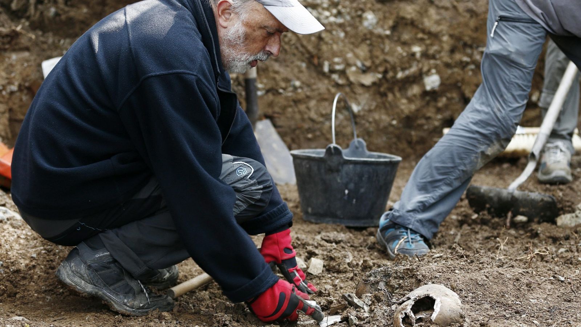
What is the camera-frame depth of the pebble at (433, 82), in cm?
523.0
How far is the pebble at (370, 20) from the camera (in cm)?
515.6
